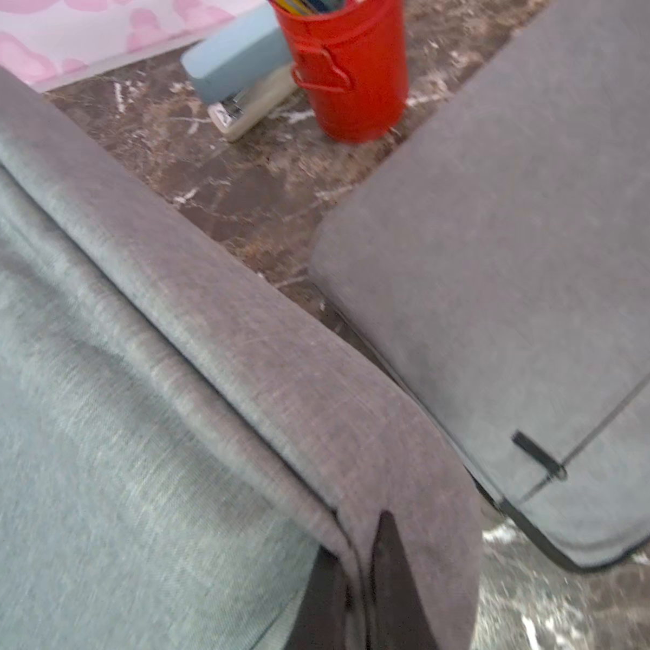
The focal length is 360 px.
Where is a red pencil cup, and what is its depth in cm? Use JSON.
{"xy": [349, 44], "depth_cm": 24.9}
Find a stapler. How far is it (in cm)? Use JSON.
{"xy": [237, 66], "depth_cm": 31.7}
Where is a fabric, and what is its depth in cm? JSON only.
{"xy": [115, 439], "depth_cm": 9.8}
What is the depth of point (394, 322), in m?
0.272
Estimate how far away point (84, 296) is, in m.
0.093
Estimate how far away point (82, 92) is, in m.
0.425
